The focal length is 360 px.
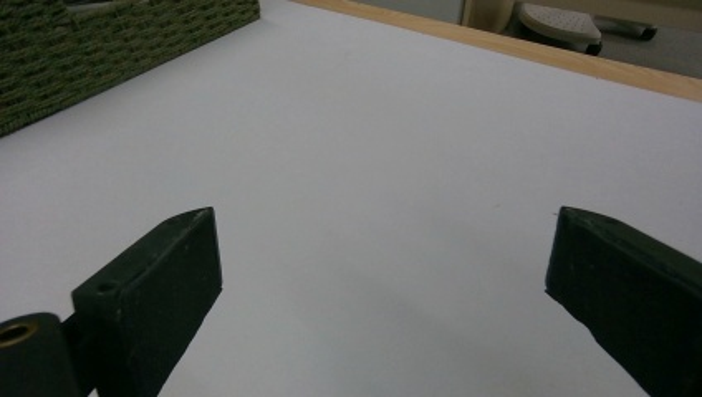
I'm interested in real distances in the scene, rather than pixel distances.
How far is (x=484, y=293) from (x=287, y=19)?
0.456m

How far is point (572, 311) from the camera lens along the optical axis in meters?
0.087

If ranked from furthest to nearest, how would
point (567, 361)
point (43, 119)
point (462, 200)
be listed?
point (43, 119) > point (462, 200) > point (567, 361)

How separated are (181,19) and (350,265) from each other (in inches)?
14.88

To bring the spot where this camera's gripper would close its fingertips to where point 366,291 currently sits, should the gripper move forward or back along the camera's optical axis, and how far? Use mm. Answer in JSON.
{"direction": "forward", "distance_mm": 97}

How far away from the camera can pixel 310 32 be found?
466 mm

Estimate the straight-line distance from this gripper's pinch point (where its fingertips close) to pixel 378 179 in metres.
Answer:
0.162

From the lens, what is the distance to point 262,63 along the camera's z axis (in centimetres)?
41.0

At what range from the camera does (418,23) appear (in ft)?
1.621

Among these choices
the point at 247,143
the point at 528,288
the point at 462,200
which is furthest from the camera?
the point at 247,143

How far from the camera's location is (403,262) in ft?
0.728

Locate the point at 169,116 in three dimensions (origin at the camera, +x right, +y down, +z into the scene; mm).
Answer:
(-174, -80, 346)

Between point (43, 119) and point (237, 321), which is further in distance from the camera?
point (43, 119)

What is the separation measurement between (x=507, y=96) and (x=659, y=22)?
1149 mm

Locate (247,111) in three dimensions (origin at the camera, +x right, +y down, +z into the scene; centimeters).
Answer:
(-9.8, -8.4, 34.4)

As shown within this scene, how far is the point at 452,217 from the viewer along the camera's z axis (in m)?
0.244

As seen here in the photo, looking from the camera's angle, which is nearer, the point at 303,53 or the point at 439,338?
the point at 439,338

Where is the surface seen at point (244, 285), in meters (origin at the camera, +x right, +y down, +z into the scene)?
(-0.063, 0.052, 0.215)

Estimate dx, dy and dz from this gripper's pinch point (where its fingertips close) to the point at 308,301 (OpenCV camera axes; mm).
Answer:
(-32, 51, 94)

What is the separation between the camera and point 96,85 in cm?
37.5

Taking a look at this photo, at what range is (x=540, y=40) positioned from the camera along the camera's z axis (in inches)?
65.59

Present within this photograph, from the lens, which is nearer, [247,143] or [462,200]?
[462,200]

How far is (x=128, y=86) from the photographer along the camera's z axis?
0.390 meters

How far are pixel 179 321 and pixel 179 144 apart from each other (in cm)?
27.5

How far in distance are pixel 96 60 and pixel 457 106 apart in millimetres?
368

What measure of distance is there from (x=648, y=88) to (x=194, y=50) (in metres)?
0.508

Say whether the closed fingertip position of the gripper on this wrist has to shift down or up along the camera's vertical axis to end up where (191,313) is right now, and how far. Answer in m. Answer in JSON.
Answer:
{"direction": "down", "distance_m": 0.017}
